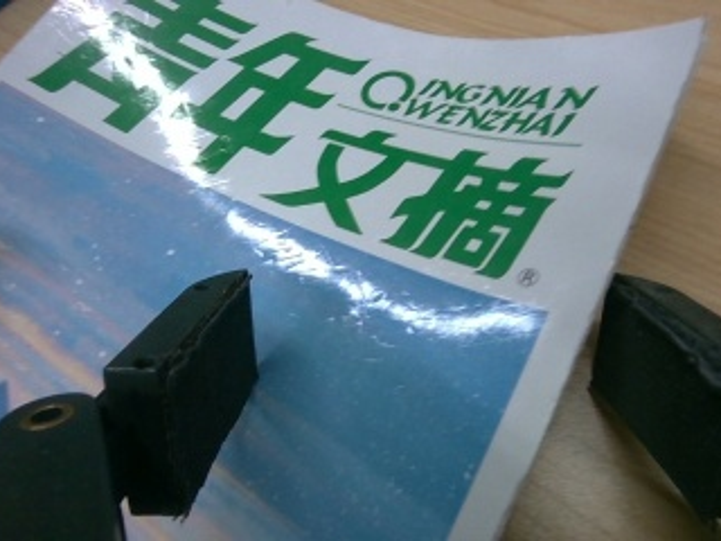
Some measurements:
Farther one, point (429, 334) or point (116, 149)?
point (116, 149)
From this vantage point, how far off is point (363, 391), in cm?
9.0 centimetres
In this picture, how far from the camera is point (402, 64), in cm?
14.8 centimetres
How far does point (512, 156) lie from the point of view of this shot, in cm?
10.5 centimetres
Tell which is farther away: point (116, 285) or point (341, 282).
point (116, 285)
